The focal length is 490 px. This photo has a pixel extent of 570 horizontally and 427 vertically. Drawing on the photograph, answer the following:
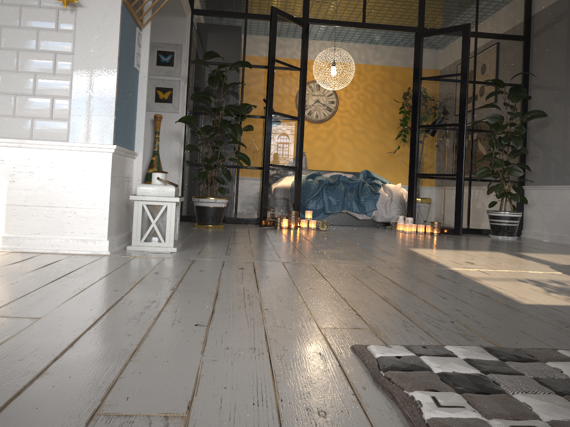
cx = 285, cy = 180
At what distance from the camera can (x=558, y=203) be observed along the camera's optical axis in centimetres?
518

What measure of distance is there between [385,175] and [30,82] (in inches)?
258

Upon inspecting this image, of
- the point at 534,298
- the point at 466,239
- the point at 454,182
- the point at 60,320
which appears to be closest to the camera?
the point at 60,320

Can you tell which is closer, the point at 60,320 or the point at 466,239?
the point at 60,320

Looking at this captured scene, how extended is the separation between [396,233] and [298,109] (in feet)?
5.68

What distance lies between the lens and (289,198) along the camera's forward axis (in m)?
5.43

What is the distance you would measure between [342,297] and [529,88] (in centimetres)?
502

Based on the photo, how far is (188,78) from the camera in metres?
5.49

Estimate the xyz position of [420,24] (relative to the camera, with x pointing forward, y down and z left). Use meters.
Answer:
(5.74, -1.81, -1.58)

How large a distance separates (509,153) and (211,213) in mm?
3582

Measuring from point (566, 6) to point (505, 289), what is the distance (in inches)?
169

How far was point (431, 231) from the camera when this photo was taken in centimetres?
530

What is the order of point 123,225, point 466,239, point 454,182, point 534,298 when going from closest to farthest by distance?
point 534,298 → point 123,225 → point 466,239 → point 454,182

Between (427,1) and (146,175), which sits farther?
(427,1)

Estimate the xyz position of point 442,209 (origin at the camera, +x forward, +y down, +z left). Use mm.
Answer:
(5443, 326, -1738)

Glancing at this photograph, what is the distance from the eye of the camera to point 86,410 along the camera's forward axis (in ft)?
2.79

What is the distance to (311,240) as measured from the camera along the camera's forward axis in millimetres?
4019

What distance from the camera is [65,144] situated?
104 inches

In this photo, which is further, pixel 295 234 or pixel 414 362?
pixel 295 234

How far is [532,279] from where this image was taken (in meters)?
2.53

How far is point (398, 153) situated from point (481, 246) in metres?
4.29

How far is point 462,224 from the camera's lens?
208 inches

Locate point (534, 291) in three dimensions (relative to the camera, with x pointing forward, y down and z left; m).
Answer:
(2.22, 0.50, -1.13)
